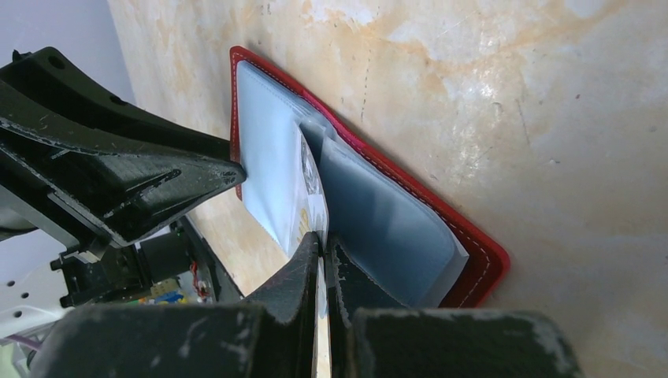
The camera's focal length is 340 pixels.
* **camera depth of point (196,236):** 467 mm.
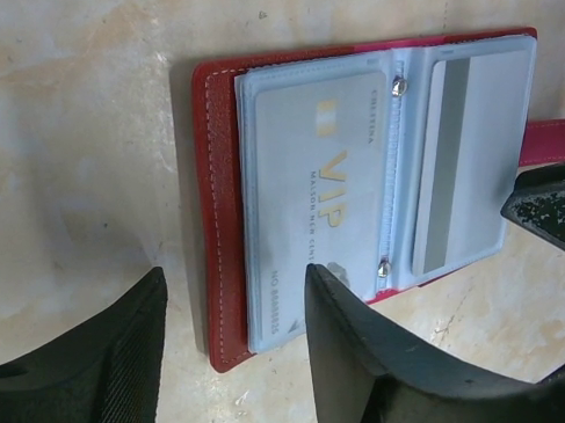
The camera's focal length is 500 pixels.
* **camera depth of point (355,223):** 181 mm.
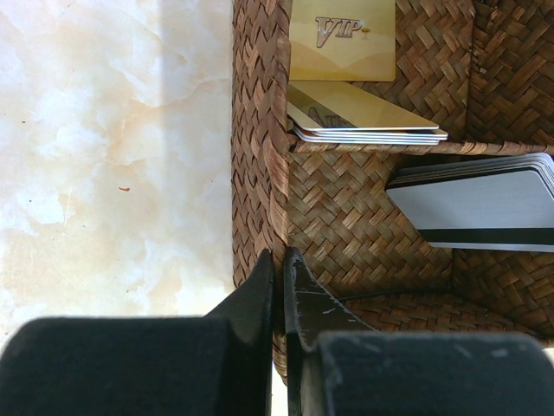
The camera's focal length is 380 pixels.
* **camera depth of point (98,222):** 181 mm.
